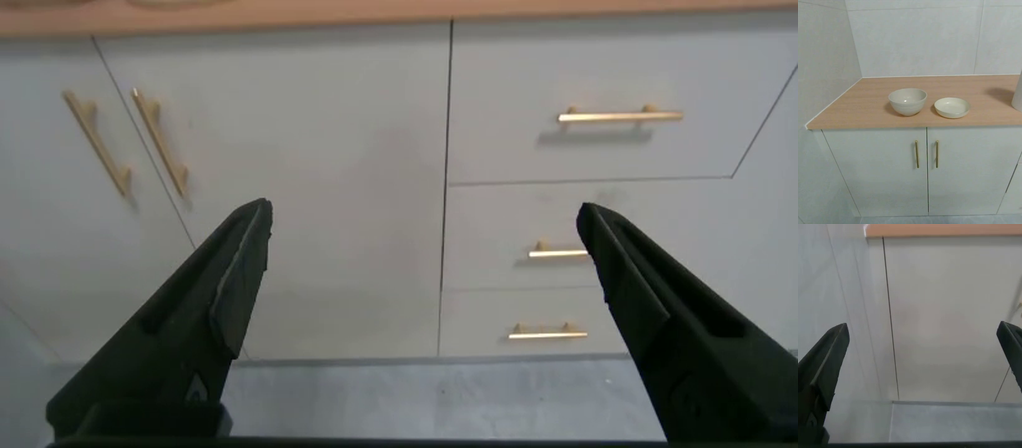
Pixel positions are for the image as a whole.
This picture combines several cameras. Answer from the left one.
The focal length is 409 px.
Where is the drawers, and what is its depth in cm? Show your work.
Position in the image: (523, 75)
Endpoints: (452, 102), (779, 94)
Size in pixels = sqrt((779 - 452)^2 + (102 - 94)^2) = 327 px
True size: about 36.4 cm
Depth = focal length * true size / size in pixels = 409 * 36.4 / 327 = 45.5 cm
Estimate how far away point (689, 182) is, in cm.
53.0
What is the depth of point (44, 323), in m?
0.728
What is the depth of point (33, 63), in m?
0.419
